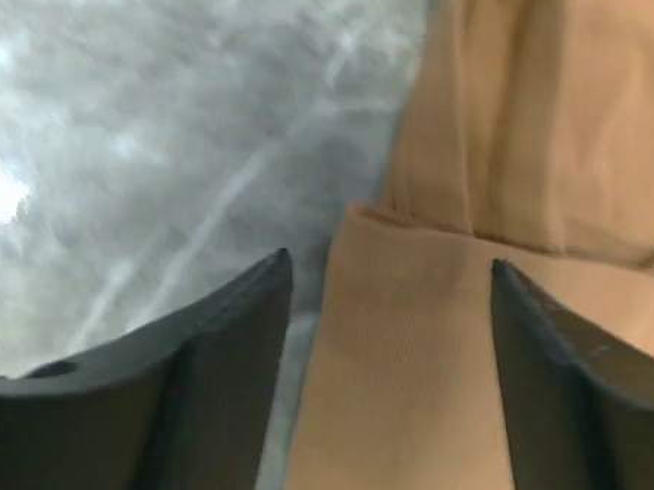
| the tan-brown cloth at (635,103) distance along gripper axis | 9.5 centimeters |
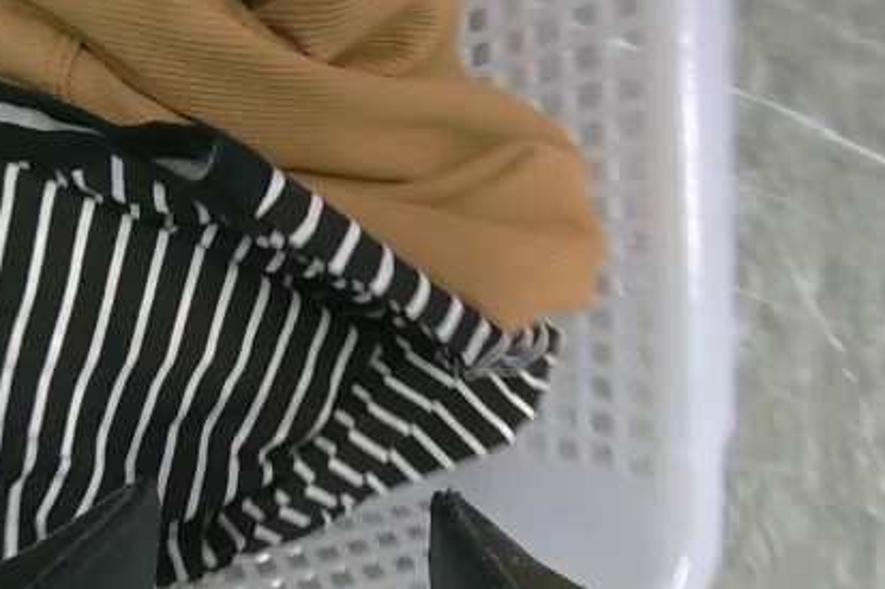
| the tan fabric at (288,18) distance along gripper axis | 8.9 centimeters |
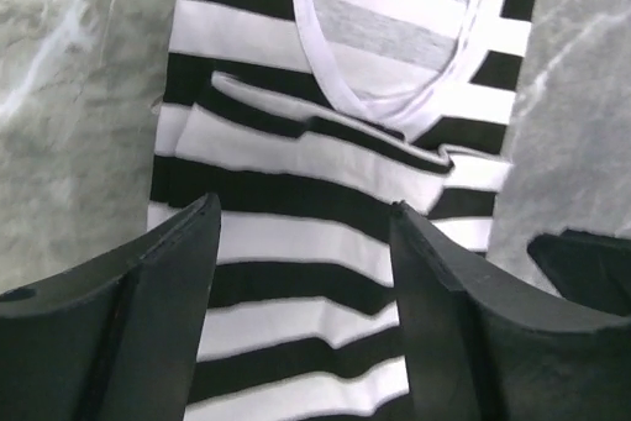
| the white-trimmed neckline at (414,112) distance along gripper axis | 8.9 centimeters |
